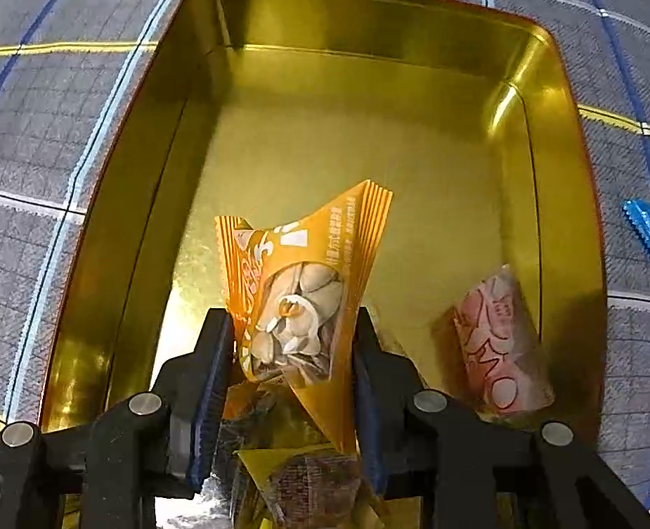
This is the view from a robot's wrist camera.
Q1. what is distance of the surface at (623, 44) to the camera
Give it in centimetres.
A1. 22.7cm

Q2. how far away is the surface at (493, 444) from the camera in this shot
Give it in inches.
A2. 2.9in

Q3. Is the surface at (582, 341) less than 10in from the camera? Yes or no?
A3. Yes

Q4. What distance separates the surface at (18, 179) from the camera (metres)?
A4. 0.186m

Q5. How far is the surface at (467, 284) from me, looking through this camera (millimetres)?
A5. 177mm

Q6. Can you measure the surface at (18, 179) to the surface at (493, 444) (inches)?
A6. 9.4in

